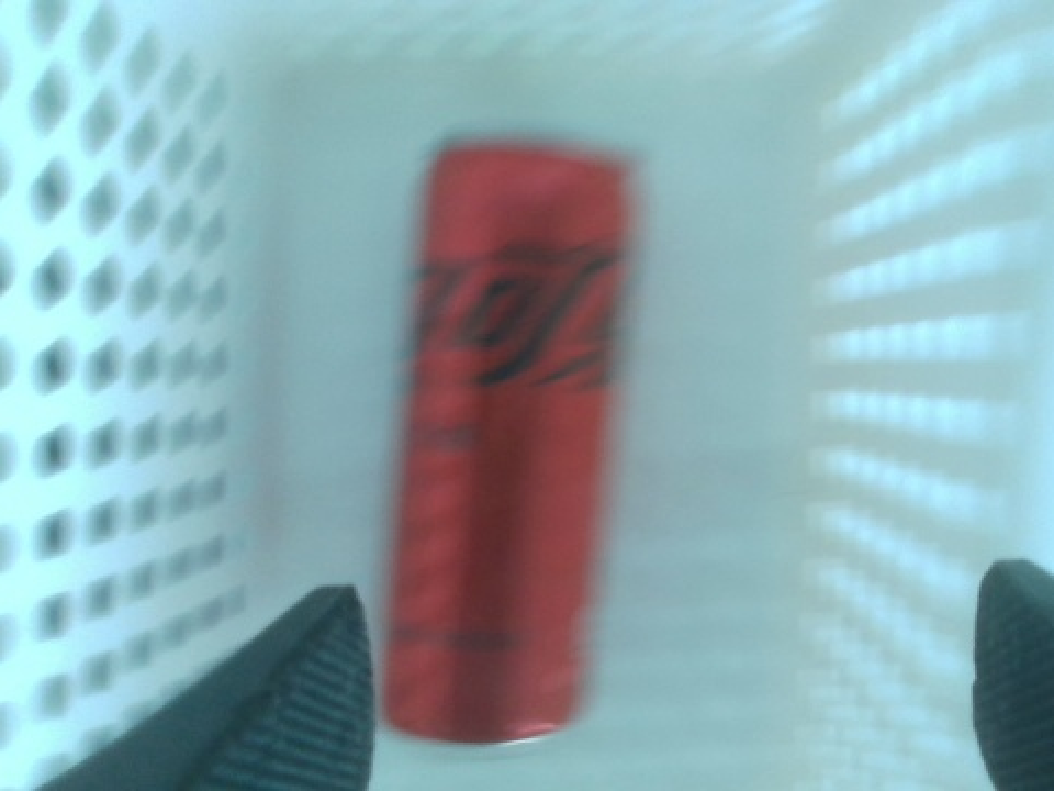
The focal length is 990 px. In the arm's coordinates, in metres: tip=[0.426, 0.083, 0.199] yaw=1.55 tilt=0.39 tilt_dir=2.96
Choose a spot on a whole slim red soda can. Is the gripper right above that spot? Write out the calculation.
Whole slim red soda can: pixel (501, 429)
Where the gripper would land: (632, 526)
Offset right in the picture ≈ -0.029 m
Offset up in the picture ≈ 0.026 m
Picture right, in the arm's axes = (cos(yaw), sin(yaw)) = (cos(1.55), sin(1.55)) = (0.021, 1.000)
Picture up, in the arm's axes = (-sin(yaw), cos(yaw)) = (-1.000, 0.021)
Move = offset right × picture right + offset up × picture up = -0.029 × (0.021, 1.000) + 0.026 × (-1.000, 0.021) = (-0.027, -0.028) m
Goal = tip + move = (0.426, 0.083) + (-0.027, -0.028) = (0.399, 0.055) m
Length of the move = √((-0.027)² + (-0.028)²) = 0.039 m
Lined up (within 0.02 m)? 0.039 ≥ 0.02, so no
